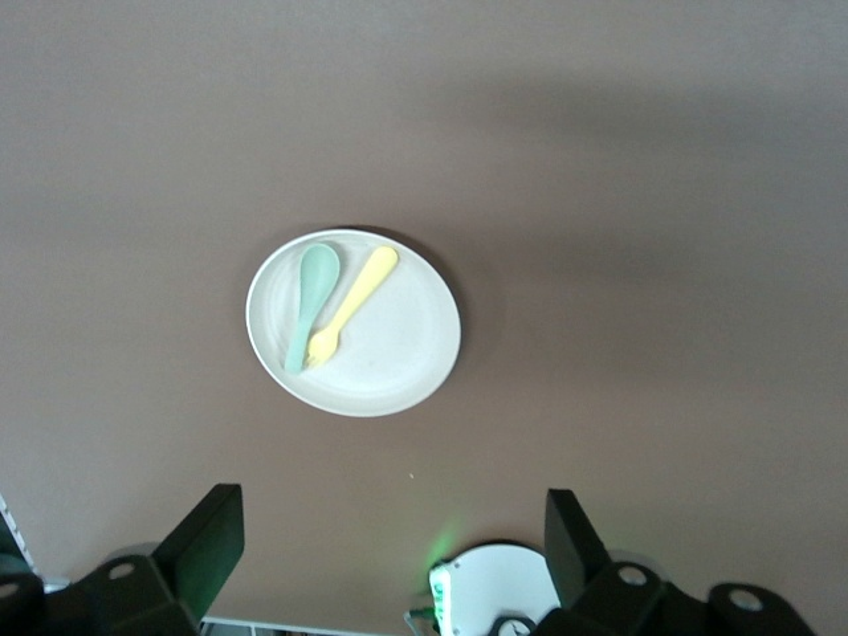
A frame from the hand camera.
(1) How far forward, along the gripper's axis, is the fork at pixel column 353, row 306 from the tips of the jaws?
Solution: 32.4 cm
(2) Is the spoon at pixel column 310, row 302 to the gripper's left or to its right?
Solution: Left
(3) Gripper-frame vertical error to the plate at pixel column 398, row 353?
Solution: Up: 0.2 cm
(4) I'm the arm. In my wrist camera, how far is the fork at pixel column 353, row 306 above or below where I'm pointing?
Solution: Up: 5.0 cm
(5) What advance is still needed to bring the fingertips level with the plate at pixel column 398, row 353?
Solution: 35.0 cm
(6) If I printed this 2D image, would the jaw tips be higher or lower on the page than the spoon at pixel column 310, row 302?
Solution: Lower
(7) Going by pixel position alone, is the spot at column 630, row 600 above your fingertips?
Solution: No
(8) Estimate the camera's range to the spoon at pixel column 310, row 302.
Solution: 47.4 cm
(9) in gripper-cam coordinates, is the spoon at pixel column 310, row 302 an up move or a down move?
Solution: Up
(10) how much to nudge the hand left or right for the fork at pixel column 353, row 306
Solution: Left: 6.1 cm
